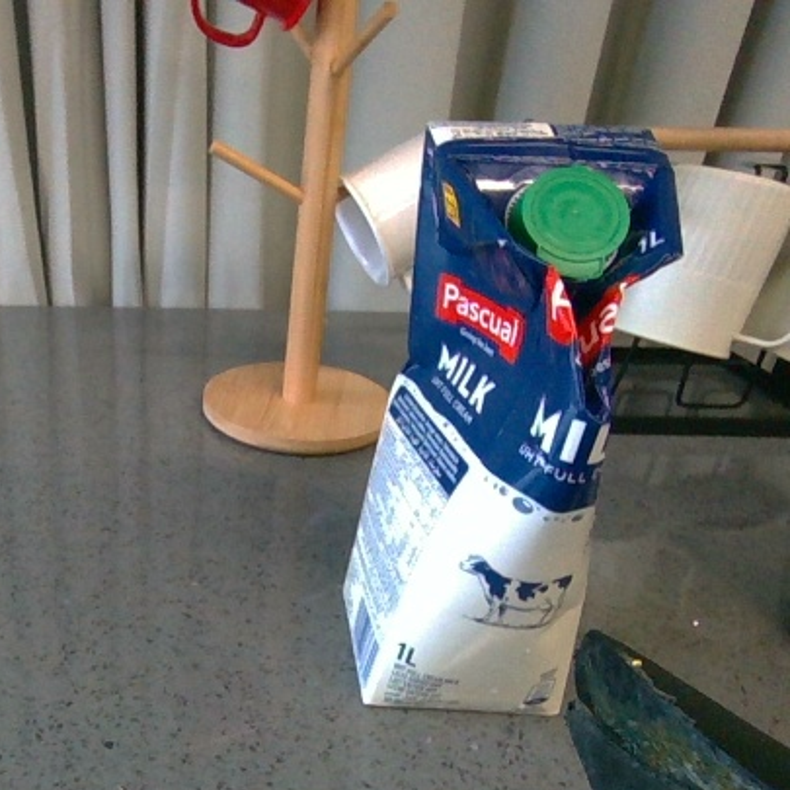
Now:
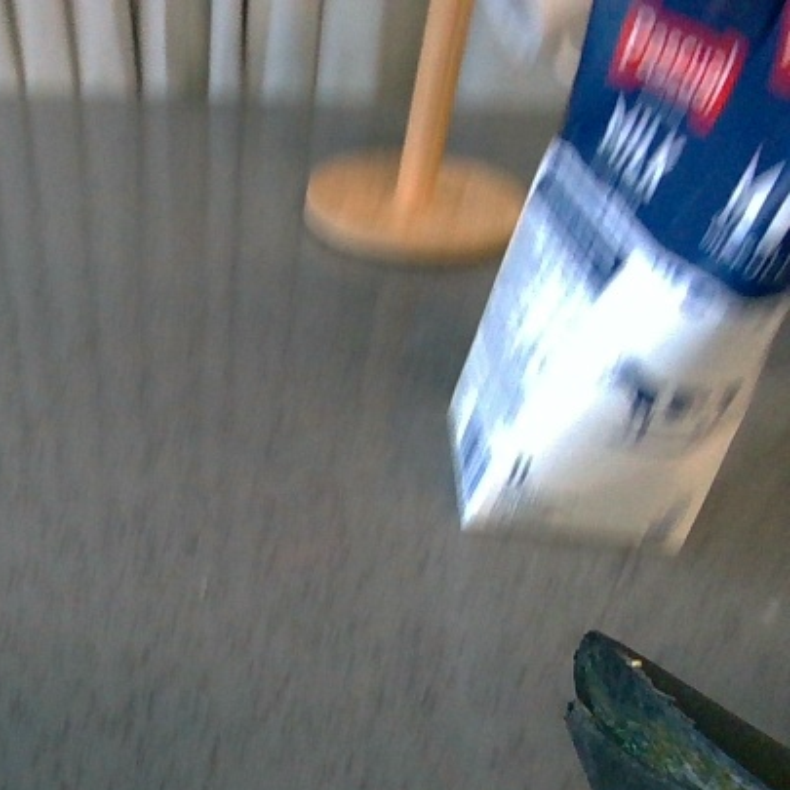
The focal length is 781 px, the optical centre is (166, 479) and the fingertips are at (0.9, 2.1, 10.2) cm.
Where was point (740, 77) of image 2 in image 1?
[524, 336]
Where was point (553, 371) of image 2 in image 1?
[419, 566]
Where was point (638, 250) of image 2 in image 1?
[473, 462]
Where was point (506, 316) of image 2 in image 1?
[377, 517]
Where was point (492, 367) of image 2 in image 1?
[371, 561]
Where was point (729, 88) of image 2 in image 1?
[519, 343]
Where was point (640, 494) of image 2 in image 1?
[511, 670]
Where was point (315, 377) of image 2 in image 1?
[220, 567]
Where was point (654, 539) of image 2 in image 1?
[531, 709]
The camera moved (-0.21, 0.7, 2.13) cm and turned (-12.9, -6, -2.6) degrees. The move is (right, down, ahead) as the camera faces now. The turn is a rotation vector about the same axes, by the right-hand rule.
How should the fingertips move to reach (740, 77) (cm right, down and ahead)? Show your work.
In image 1: (524, 336)
Lens distortion: small
Corrected for the turn = (524, 336) rotated by (12.9, 6, 2.6) degrees = (670, 149)
Parallax in y = 149 − 77 = 72 px
Pixels from centre = 149 − 479 = -330 px
Depth = (focal length × move down − pixels from centre × move ahead) ÷ parallax = (781 × 0.7 − (-330) × 2.13) ÷ 72 = (546.7 − (-702.9)) ÷ 72 = 1249.6 ÷ 72 = 17.4 cm
Right of the camera ≈ 12.9 cm
Down from the camera ≈ -9.1 cm
Offset = (right, down, depth) − fingertips = (12.9, -9.1, 17.4) − (0.9, 2.1, 10.2) = (12.0, -11.2, 7.2) cm
Between the fingers? no
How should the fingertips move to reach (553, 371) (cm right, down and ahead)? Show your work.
In image 1: (419, 566)
Lens distortion: small
Corrected for the turn = (419, 566) rotated by (12.9, 6, 2.6) degrees = (512, 403)
Parallax in x = 512 − 553 = -41 px
Pixels from centre = 512 − 166 = 346 px
Depth = (focal length × move right − pixels from centre × move ahead) ÷ parallax = (781 × (-0.21) − 346 × 2.13) ÷ (-41) = (-164.01 − 736.98) ÷ (-41) = -900.99 ÷ (-41) = 22.0 cm
Right of the camera = (x − centre x) × depth ÷ focal length = (553 − 166) × 22.0 ÷ 781 = 10.9 cm
Down from the camera = (y − centre y) × depth ÷ focal length = (371 − 479) × 22.0 ÷ 781 = -3.0 cm
Offset = (right, down, depth) − fingertips = (10.9, -3.0, 22.0) − (0.9, 2.1, 10.2) = (10.0, -5.1, 11.8) cm
Between the fingers? no
